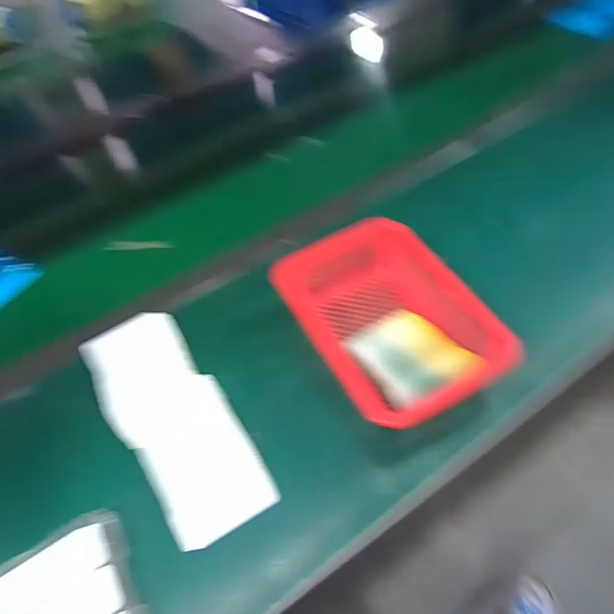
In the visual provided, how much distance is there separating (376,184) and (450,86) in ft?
1.461

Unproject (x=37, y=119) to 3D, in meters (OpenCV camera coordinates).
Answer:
(-0.686, -0.474, 1.213)

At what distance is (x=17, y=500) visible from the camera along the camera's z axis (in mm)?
422

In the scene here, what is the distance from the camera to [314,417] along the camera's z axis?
1.550 ft

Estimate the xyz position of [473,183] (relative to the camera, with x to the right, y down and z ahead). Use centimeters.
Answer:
(36.3, -26.4, 94.1)

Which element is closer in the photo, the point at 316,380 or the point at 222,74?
the point at 316,380

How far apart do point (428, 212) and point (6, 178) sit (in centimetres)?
106.7

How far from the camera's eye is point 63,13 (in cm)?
114.1

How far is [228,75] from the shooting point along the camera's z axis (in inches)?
52.66

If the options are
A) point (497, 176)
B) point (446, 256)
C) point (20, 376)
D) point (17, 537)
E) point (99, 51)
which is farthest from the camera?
point (99, 51)

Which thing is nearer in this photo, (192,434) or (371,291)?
(192,434)

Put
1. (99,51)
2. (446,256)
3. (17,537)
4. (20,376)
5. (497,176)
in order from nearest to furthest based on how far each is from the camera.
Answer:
(17,537)
(20,376)
(497,176)
(446,256)
(99,51)

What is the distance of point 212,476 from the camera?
0.403 m

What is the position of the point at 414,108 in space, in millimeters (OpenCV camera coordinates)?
(267, -481, 1090)

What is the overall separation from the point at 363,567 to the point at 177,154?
1.343m

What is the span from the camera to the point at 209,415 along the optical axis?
0.443 meters

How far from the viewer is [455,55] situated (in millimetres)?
1028

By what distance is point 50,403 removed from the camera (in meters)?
0.489

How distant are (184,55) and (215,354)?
44.72 inches

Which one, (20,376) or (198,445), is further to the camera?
(20,376)

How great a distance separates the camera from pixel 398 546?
1.129 metres

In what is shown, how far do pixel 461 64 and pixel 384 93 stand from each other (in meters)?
0.210

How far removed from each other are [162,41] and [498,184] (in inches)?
39.15
